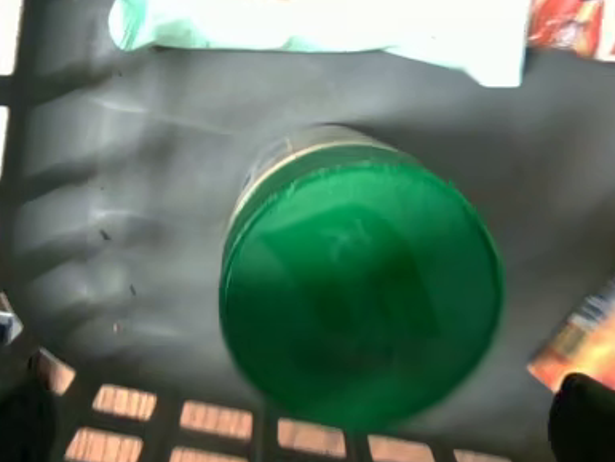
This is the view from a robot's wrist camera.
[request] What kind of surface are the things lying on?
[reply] They are on a dark grey surface with slots along its edges, like the bottom of a basket or crate.
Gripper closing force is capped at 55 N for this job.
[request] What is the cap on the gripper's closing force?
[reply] 55 N
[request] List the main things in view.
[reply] Green-lidded container, pale wrapper, red packaging, orange packet
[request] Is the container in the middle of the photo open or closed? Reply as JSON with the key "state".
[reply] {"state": "closed"}
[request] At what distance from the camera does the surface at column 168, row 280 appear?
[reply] ~20.0 centimeters.
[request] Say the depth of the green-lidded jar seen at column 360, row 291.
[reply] ~11.3 centimeters.
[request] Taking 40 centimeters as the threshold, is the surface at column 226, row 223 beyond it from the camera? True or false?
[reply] False.
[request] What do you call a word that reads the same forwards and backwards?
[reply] A palindrome
